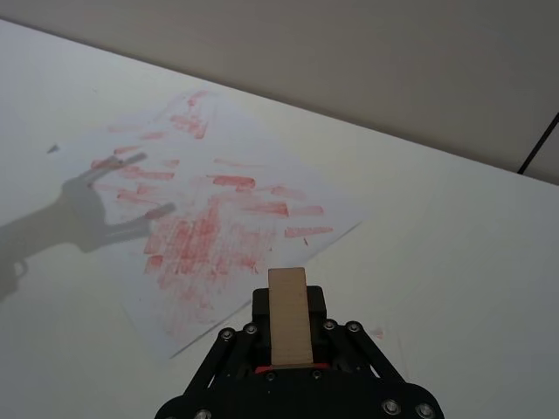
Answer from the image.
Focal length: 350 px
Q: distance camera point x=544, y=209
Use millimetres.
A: 308
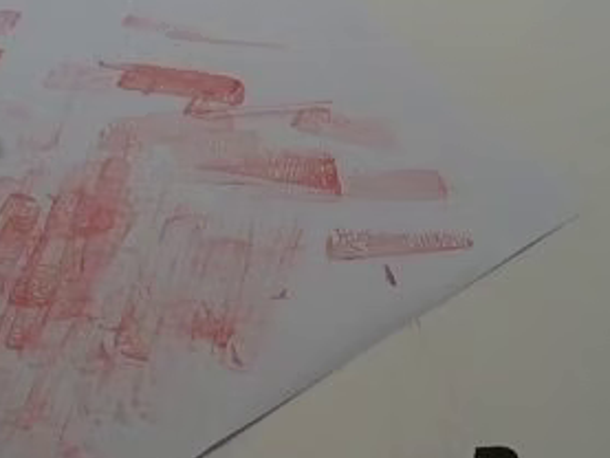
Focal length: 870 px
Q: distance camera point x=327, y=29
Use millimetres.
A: 313
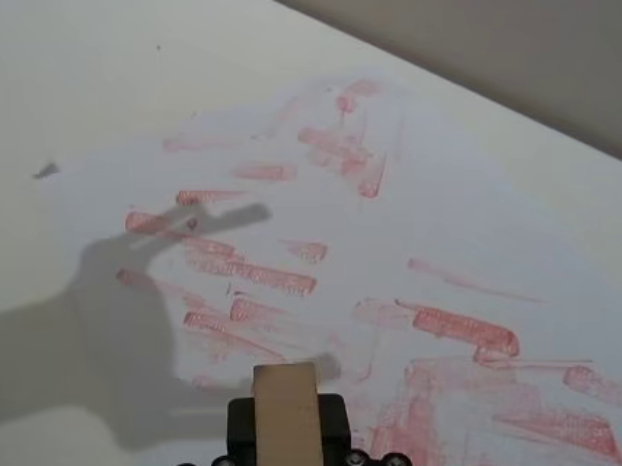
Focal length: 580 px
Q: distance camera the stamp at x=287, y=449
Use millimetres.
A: 142
